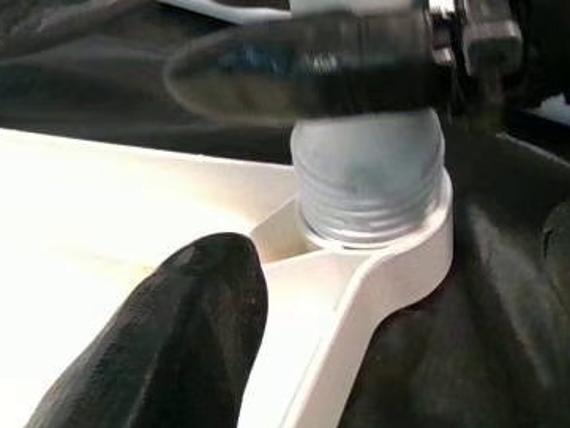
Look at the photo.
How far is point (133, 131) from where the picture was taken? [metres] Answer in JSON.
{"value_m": 0.294}
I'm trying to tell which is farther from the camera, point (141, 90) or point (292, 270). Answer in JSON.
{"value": "point (141, 90)"}
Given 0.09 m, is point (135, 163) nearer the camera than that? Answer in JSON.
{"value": false}
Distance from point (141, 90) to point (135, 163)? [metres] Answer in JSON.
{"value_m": 0.107}
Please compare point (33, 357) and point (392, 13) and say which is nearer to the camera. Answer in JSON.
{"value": "point (392, 13)"}
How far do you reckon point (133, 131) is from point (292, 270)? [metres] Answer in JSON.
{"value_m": 0.136}
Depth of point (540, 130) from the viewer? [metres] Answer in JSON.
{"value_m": 0.240}
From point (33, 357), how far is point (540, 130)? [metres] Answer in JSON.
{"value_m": 0.195}
